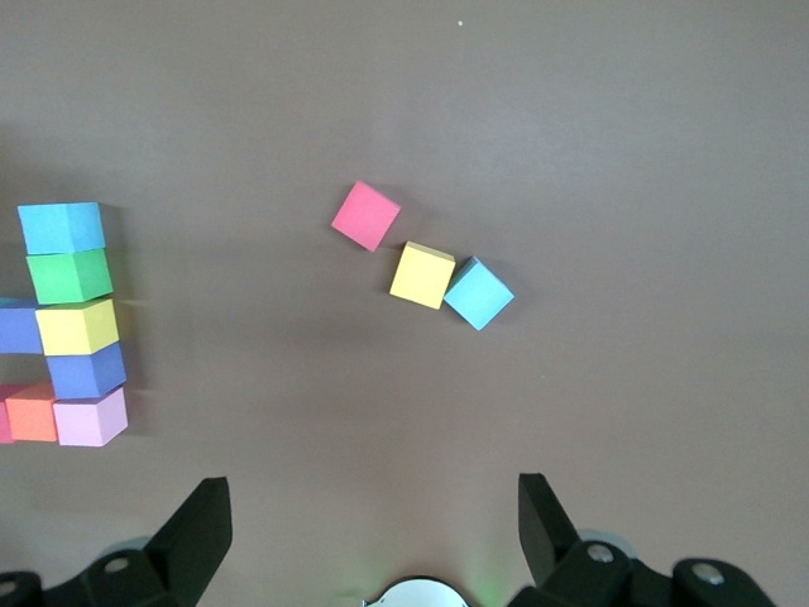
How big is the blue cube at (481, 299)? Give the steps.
Physical size: about 6.8 cm
Edges: (456, 274), (496, 314)
Size in the image = sqrt((496 - 456)^2 + (314 - 274)^2) = 57 px
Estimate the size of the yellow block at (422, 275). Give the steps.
Physical size: about 6.6 cm
Edges: (414, 302), (432, 249)
Size in the image = sqrt((432 - 414)^2 + (302 - 249)^2) = 56 px
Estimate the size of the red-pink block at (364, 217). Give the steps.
Physical size: about 6.0 cm
Edges: (352, 238), (379, 194)
Size in the image = sqrt((379 - 352)^2 + (238 - 194)^2) = 52 px
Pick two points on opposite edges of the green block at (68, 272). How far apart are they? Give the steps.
Physical size: about 6.0 cm
Edges: (67, 254), (72, 302)
Size in the image = sqrt((72 - 67)^2 + (302 - 254)^2) = 48 px
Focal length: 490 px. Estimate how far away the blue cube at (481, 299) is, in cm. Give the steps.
Distance = focal length * physical size / size in the image = 490 * 6.8 / 57 = 58.5 cm
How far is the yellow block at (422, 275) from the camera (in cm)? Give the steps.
Distance = focal length * physical size / size in the image = 490 * 6.6 / 56 = 57.8 cm
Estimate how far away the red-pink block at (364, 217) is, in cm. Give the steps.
Distance = focal length * physical size / size in the image = 490 * 6.0 / 52 = 56.5 cm
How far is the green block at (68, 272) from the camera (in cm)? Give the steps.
Distance = focal length * physical size / size in the image = 490 * 6.0 / 48 = 61.2 cm
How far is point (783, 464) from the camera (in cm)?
66.8
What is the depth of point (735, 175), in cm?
58.3
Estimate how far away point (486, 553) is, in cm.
73.0
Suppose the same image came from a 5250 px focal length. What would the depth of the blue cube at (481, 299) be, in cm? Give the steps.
Distance = focal length * physical size / size in the image = 5250 * 6.8 / 57 = 626.3 cm
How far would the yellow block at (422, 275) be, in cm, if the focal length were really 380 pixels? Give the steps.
Distance = focal length * physical size / size in the image = 380 * 6.6 / 56 = 44.8 cm
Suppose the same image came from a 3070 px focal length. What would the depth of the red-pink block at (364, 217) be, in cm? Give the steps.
Distance = focal length * physical size / size in the image = 3070 * 6.0 / 52 = 354.2 cm
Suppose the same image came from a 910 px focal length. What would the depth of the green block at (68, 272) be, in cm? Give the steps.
Distance = focal length * physical size / size in the image = 910 * 6.0 / 48 = 113.8 cm
